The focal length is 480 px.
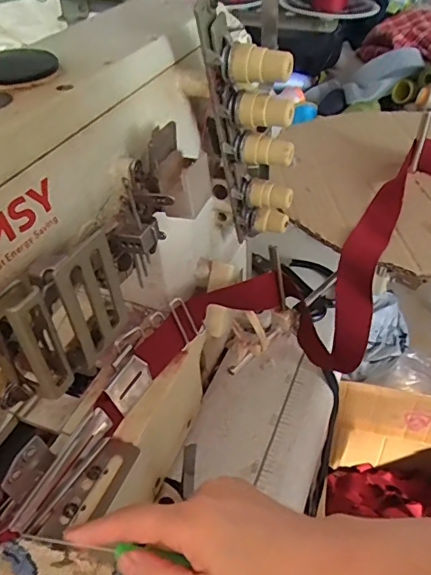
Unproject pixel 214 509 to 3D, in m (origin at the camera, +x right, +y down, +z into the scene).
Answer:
(0.000, 0.112, 0.245)

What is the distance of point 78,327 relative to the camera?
0.700ft

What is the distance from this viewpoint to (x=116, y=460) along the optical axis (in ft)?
1.057

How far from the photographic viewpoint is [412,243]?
431mm

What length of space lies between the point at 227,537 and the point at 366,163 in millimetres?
427

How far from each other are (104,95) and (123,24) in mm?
133

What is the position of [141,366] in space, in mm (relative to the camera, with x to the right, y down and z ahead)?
(-54, 57, 354)

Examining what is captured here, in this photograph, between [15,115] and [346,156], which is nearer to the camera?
[15,115]

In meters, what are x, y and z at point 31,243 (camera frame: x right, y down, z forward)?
(-0.083, -0.020, 0.223)

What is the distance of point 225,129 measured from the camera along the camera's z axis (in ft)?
1.133

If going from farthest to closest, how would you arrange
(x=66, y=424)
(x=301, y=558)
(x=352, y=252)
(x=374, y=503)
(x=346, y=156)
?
(x=374, y=503) → (x=346, y=156) → (x=352, y=252) → (x=66, y=424) → (x=301, y=558)

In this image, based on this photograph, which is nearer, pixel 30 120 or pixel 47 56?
pixel 30 120

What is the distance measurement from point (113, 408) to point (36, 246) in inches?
5.89

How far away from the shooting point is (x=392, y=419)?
967 millimetres

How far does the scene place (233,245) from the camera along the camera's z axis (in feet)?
1.540

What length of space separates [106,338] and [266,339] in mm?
219

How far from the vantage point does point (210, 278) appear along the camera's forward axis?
16.15 inches

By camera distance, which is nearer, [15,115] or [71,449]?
[15,115]

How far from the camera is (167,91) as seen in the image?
0.313 m

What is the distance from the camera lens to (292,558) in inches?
9.24

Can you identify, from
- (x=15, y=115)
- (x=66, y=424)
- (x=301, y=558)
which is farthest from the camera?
(x=66, y=424)

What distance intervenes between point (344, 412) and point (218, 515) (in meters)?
0.808

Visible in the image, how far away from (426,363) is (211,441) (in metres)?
0.913
